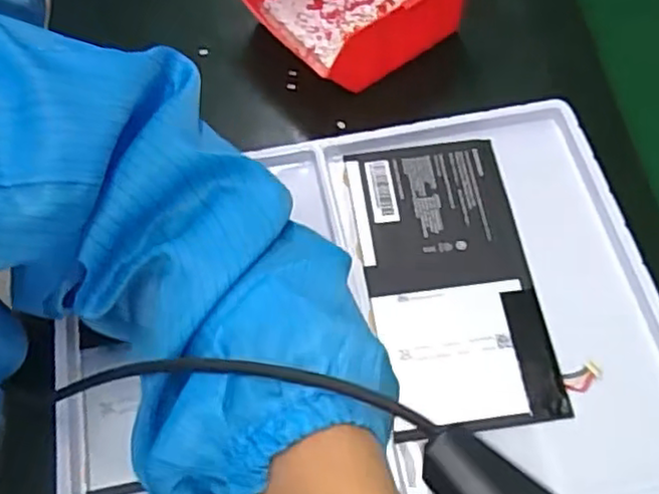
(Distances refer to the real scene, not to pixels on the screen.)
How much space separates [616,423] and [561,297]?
0.070 metres

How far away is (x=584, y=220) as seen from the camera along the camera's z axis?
398 mm

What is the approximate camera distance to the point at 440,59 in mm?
497

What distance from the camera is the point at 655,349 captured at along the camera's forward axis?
36.3 cm

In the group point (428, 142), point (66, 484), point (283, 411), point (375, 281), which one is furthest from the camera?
point (428, 142)

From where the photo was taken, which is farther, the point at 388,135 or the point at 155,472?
the point at 388,135

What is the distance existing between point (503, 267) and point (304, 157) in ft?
0.442

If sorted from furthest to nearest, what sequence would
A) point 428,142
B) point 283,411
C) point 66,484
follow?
point 428,142
point 66,484
point 283,411

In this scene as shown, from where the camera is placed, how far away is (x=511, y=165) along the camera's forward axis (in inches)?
16.52

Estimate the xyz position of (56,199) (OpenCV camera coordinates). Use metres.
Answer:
(-0.100, -0.017, 0.253)

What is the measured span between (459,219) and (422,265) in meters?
0.038

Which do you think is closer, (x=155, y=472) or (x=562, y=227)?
(x=155, y=472)

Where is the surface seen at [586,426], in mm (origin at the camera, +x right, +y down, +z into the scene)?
(129, 91, 354)

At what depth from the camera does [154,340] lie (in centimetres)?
30.2

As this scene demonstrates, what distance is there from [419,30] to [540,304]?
19.9cm

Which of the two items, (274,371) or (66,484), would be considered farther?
(66,484)

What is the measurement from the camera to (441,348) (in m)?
0.369

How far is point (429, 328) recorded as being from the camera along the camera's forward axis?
374 millimetres

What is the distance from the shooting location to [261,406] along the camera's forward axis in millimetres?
245

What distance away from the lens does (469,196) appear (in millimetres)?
414

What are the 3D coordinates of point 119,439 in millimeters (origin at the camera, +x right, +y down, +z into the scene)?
(-107, 98, 351)

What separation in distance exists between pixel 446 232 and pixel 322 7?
212 mm
